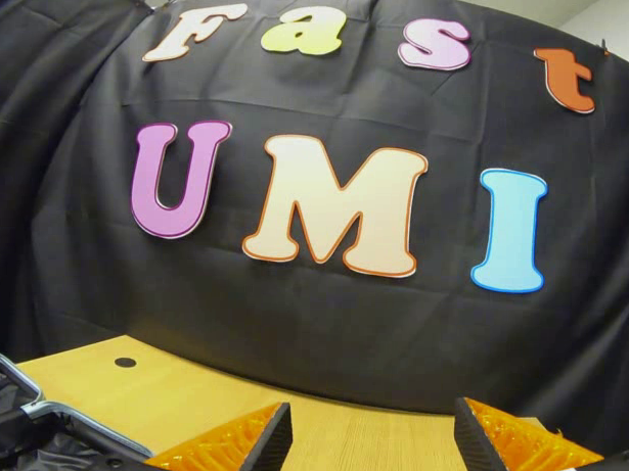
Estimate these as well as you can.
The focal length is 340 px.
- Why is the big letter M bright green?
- The big M isn't green; it's a pale cream colour with an orange-brown outline.
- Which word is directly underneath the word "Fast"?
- UMI
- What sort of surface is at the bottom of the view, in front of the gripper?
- A light wooden tabletop
- How far away from the viewer does pixel (285, 158) sit? (in inches) Roughly is fine.
- 27 in
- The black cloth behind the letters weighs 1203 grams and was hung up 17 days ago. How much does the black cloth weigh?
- The black cloth weighs 1203 grams.
